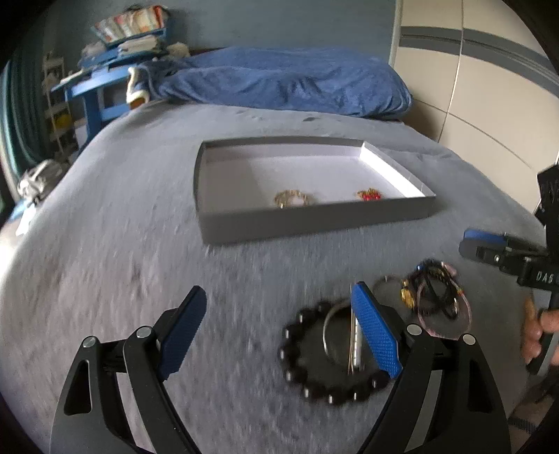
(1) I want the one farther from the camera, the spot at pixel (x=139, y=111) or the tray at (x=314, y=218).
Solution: The spot at pixel (x=139, y=111)
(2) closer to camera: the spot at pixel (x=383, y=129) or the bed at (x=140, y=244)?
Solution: The bed at (x=140, y=244)
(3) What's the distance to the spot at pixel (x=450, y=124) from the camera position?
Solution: Approximately 101.2 cm
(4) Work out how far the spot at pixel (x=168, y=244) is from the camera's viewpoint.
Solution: Approximately 18.1 cm
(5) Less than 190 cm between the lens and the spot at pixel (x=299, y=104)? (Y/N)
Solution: Y
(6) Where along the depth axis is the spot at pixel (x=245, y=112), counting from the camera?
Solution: Approximately 63.2 cm
